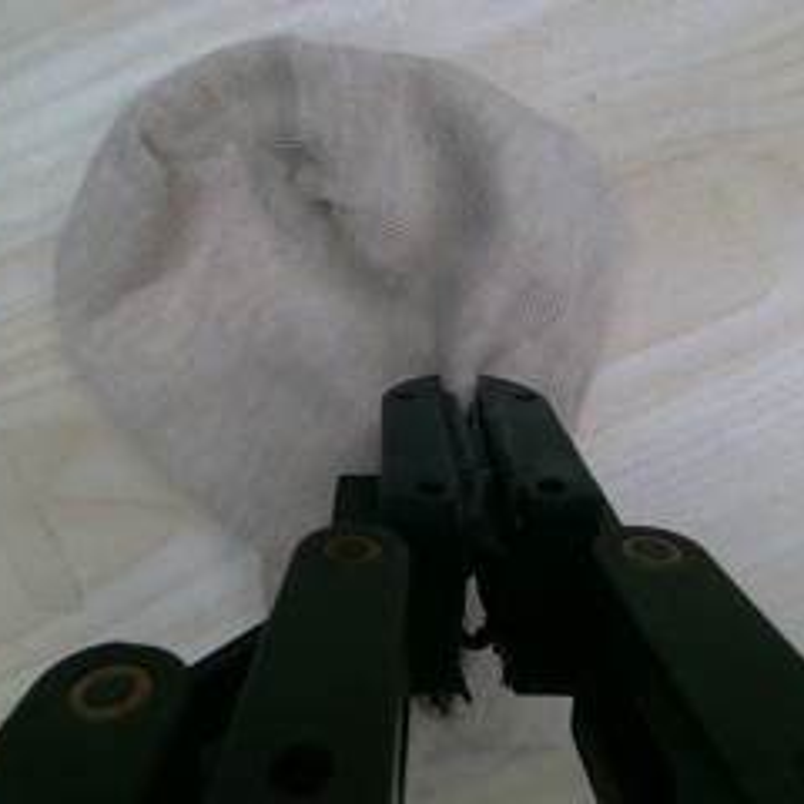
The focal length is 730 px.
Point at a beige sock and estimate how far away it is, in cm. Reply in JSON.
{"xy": [323, 316], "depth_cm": 10.9}
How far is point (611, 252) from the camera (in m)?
0.129
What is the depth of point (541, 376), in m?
0.114
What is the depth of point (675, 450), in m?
0.134
